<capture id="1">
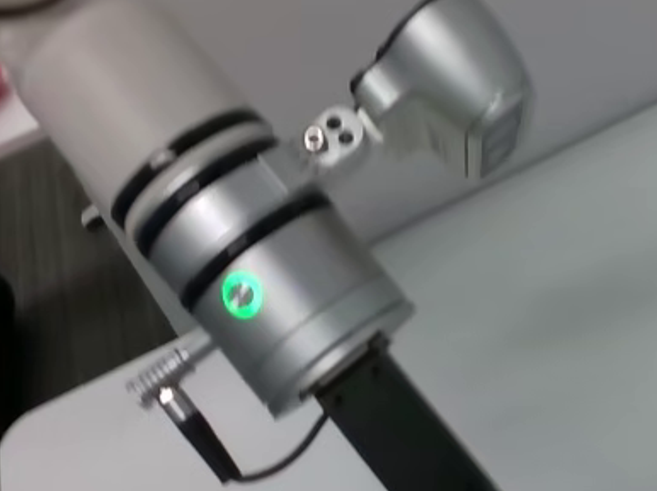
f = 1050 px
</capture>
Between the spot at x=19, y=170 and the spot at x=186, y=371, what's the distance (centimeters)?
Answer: 240.4 cm.
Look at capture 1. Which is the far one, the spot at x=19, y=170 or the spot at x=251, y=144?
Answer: The spot at x=19, y=170.
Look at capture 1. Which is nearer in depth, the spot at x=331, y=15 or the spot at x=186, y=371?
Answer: The spot at x=186, y=371.
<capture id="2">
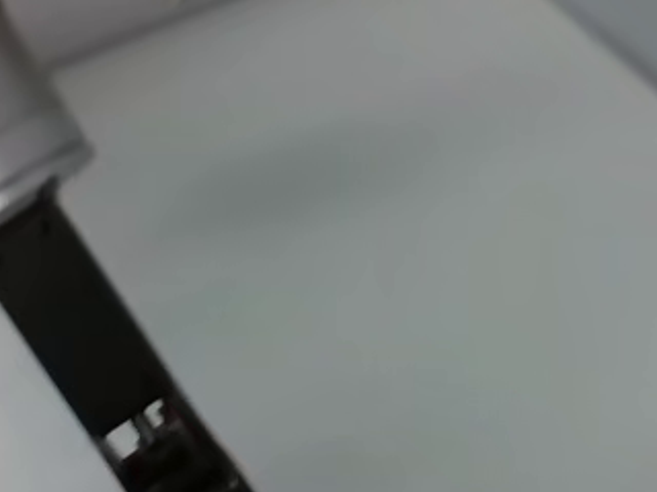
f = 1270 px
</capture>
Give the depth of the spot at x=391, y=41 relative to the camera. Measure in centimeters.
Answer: 68.4 cm.
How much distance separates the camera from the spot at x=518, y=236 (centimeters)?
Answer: 60.6 cm.
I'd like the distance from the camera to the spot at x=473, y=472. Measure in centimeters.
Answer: 52.6 cm.
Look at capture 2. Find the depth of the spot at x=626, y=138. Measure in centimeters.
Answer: 63.9 cm.
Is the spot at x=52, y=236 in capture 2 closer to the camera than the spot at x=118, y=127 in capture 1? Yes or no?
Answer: Yes.
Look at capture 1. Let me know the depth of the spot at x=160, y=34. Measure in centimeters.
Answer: 30.8 cm.
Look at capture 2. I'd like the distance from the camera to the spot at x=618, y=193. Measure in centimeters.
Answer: 62.0 cm.
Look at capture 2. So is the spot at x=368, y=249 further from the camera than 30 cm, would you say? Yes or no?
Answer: Yes.
